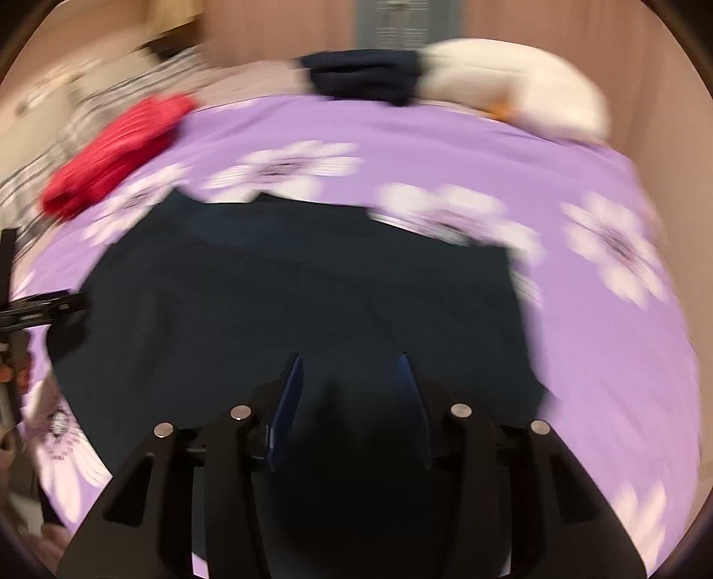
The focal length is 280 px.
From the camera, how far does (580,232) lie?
298mm

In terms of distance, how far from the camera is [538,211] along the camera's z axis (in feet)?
1.073

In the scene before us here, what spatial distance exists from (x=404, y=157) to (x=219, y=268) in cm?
34.1

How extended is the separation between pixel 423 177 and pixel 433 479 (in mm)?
375

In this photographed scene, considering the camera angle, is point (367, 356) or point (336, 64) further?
point (336, 64)

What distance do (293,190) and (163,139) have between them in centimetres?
57.6

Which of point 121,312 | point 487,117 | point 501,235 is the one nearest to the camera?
point 121,312

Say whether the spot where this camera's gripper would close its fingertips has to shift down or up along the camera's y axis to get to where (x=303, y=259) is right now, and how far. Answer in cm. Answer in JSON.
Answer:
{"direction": "up", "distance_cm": 6.4}

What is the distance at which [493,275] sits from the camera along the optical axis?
213mm

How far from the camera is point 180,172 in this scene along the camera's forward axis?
0.458 m

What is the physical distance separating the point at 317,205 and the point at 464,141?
1.115 feet

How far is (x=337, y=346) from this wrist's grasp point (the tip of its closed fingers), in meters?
0.057

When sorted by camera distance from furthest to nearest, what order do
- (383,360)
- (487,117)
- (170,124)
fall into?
(170,124) > (487,117) > (383,360)

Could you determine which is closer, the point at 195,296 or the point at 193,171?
the point at 195,296

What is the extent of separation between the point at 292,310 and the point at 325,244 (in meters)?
0.076

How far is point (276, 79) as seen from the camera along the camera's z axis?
762mm

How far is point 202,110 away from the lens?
572mm

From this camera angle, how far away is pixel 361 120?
0.477 meters

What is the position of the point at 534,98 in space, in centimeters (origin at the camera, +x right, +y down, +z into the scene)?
(35.5, -37.6, 34.9)

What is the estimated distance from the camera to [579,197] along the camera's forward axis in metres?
0.353

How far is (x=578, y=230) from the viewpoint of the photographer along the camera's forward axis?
0.300m

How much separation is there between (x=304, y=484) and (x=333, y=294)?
142 millimetres

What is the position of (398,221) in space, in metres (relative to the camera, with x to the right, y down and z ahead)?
(0.052, -0.079, 0.309)

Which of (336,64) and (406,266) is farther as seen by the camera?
(336,64)

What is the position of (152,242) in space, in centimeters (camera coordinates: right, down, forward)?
(-25.3, -5.9, 27.5)

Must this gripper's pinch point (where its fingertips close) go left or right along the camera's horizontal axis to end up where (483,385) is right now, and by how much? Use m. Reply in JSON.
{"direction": "right", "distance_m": 0.083}

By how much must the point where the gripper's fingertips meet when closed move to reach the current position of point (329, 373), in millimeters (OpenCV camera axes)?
(-16, 18, 43)
